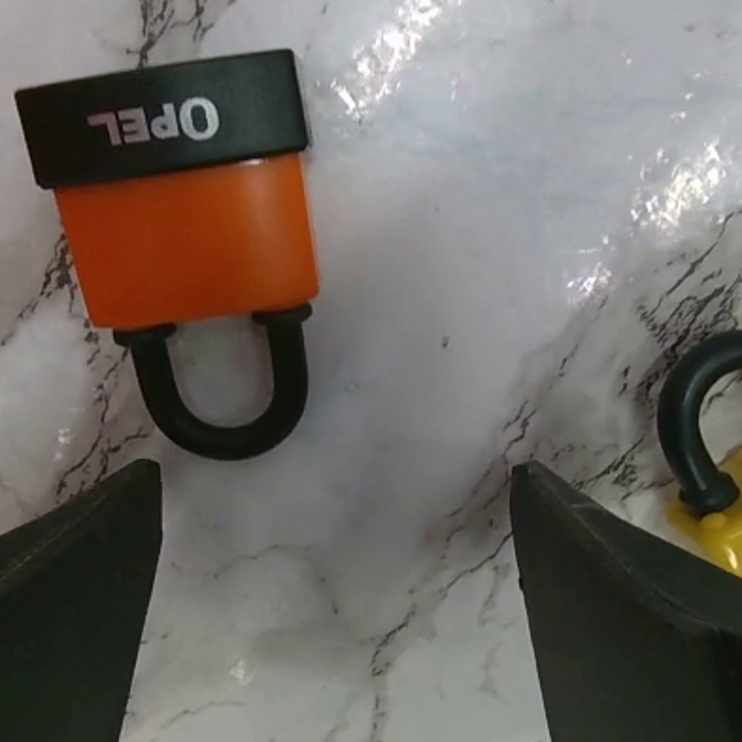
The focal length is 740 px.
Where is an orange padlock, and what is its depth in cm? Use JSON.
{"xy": [168, 167], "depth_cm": 11.7}
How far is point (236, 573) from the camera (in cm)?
16.3
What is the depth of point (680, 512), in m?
0.148
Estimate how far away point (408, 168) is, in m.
0.141
